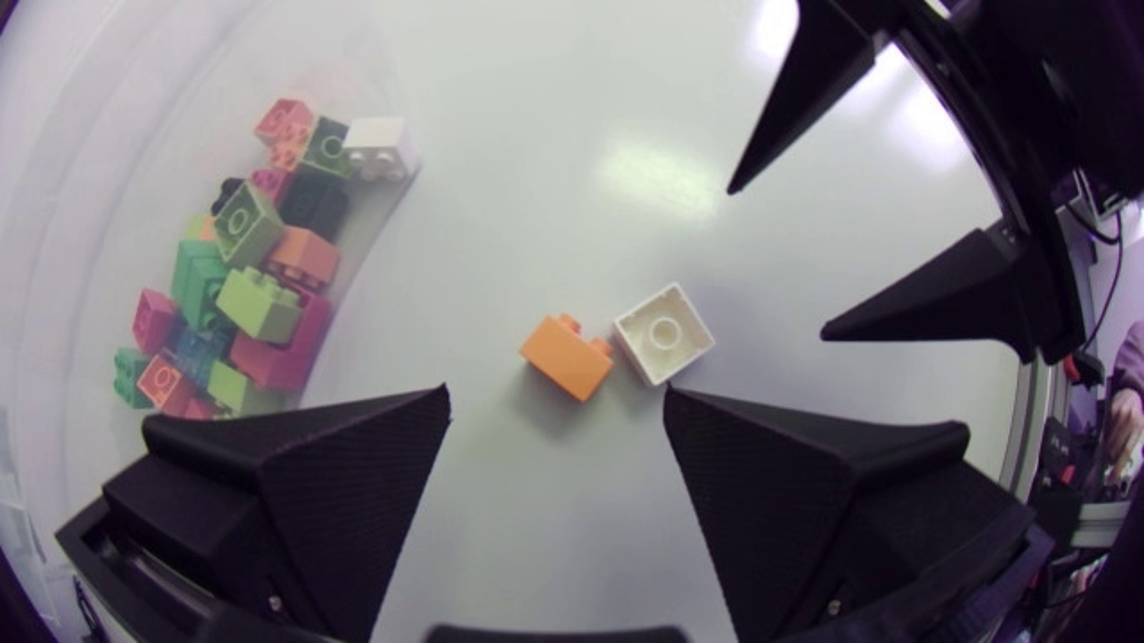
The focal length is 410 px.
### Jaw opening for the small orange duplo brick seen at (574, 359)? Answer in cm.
1.9 cm.

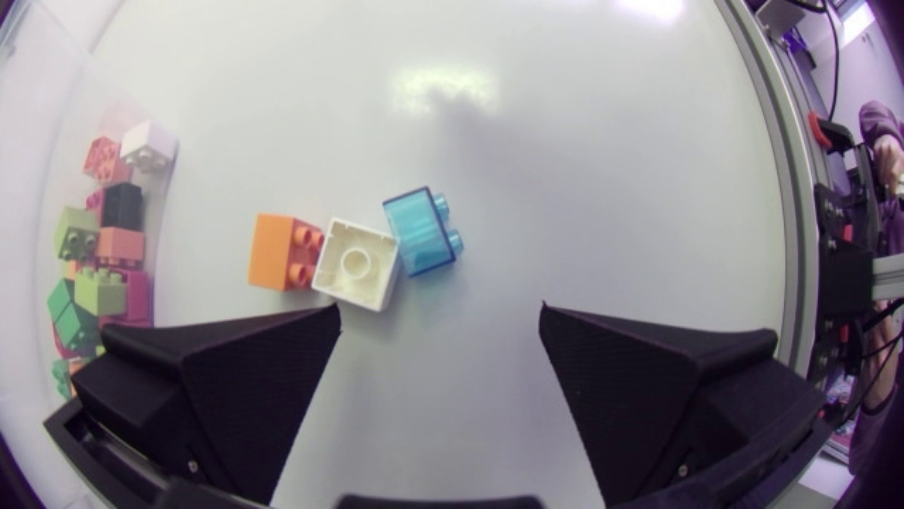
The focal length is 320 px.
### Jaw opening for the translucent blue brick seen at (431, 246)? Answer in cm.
2.1 cm.

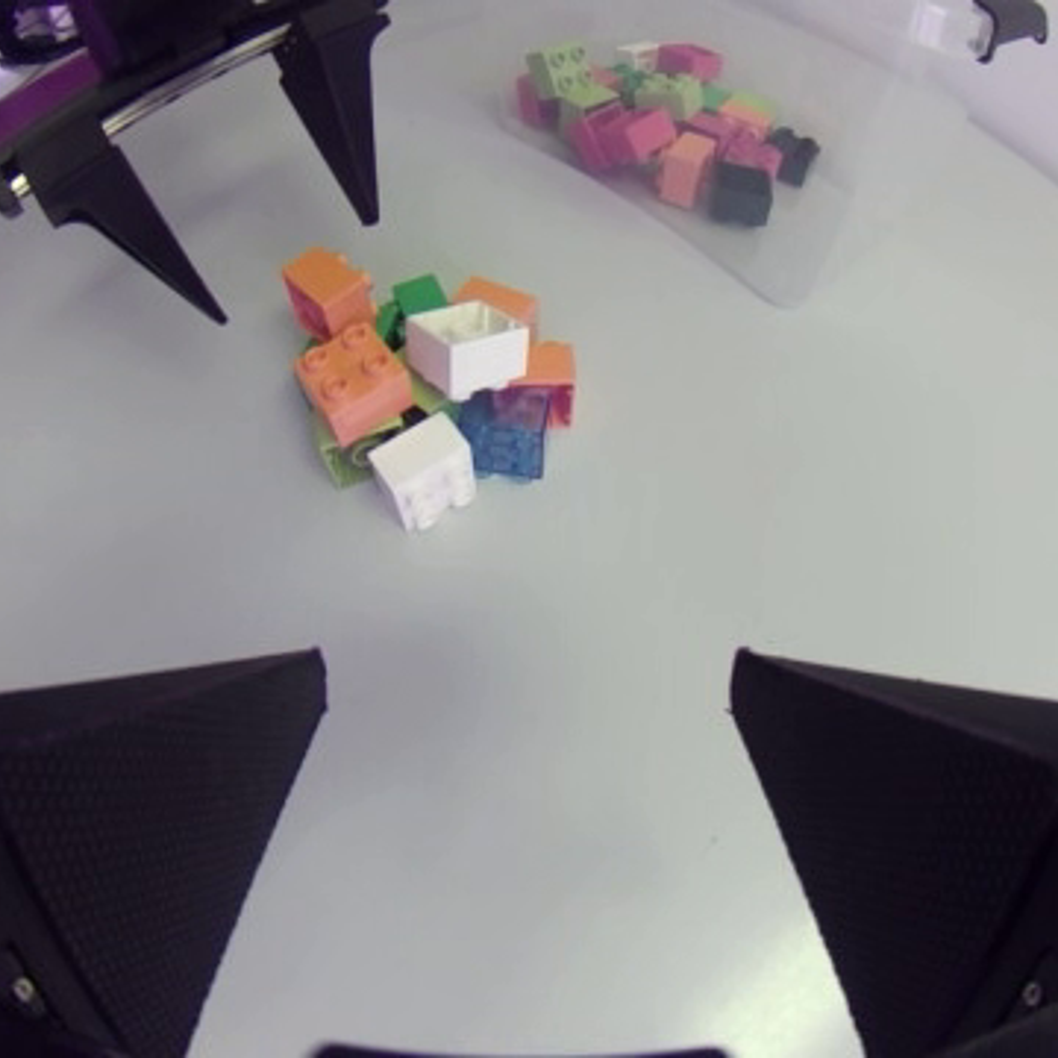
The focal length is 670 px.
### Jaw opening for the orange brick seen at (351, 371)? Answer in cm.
3.2 cm.

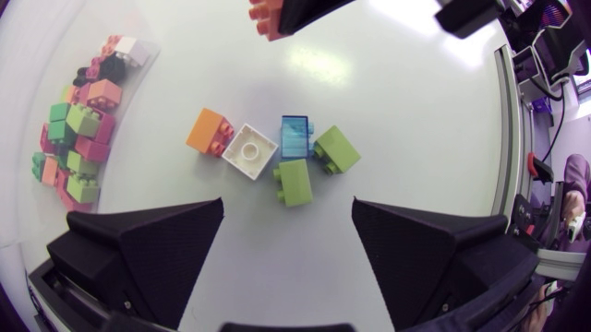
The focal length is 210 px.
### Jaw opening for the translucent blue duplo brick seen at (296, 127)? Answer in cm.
2.1 cm.

